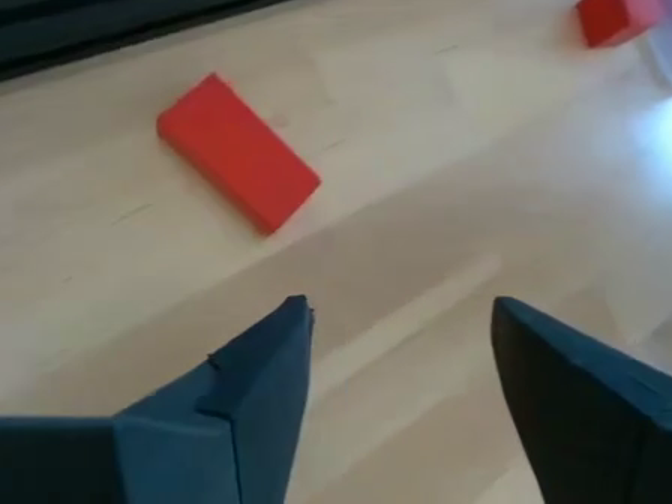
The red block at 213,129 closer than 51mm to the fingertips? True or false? False.
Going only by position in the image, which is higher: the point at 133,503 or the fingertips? The fingertips.
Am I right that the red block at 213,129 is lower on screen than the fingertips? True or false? False.
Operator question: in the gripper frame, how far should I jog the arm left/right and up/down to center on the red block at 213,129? 63mm left, 32mm up.
